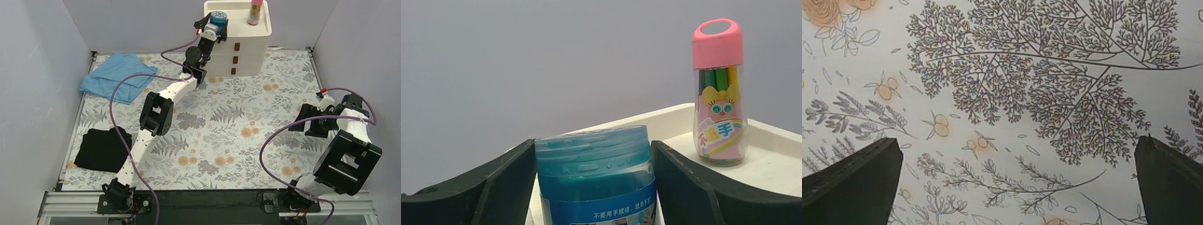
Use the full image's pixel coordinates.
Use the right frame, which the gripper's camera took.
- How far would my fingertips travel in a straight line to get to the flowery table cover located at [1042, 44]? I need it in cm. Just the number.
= 7.5
